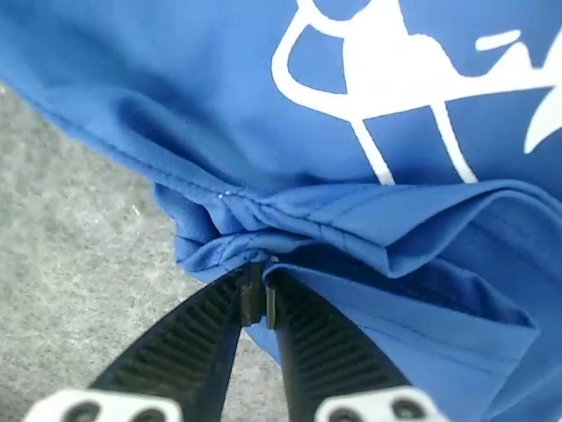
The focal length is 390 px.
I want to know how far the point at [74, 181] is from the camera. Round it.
about 13 cm
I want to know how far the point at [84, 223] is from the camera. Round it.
about 14 cm
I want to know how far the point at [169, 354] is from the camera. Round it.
about 9 cm
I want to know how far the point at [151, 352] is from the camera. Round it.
about 9 cm
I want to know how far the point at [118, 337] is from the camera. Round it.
about 16 cm
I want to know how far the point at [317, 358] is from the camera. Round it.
about 9 cm
